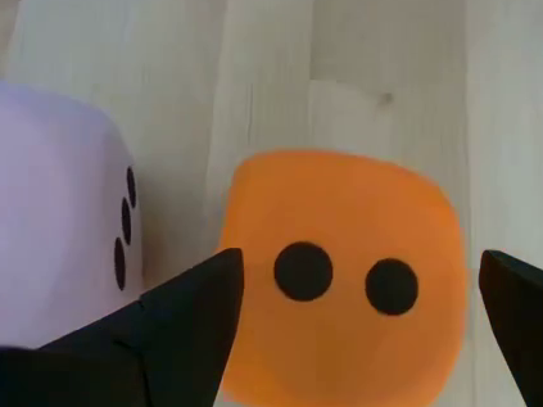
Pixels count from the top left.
Prompt: Say the move that gets the fingers lined up with the pink die seen at (23, 244). Use millimetres. Use a full sentence.
Response: The end effector points straight at the pink die seen at (23, 244) after shifting 84 millimetres to the left and 9 millimetres up.

Prompt: Which way is the orange die seen at (343, 224) from the hand, and how far along each of the hand's axes (millimetres)? Use a full sentence.
Response: Relative to the jaws and in their own frame, the orange die seen at (343, 224) is 3 millimetres to the left, 3 millimetres up and 23 millimetres forward.

